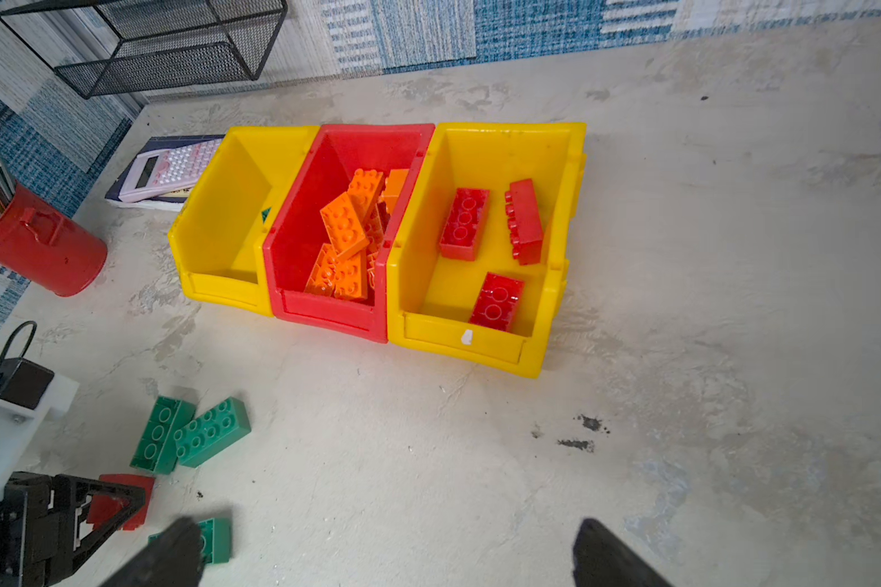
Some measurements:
### What's farther from the viewpoint: the yellow bin at <477, 156> or the calculator?
the calculator

### Checking: how far is the green brick at <218, 428> from my camera right now?
344 millimeters

### What is the real-world size of the yellow bin at <477, 156> at its longest?
180 millimeters

### Can you estimate how wide the yellow bin at <477, 156> actually is?
119 millimeters

### How much is the width of the green brick at <218, 428>?
37 millimeters

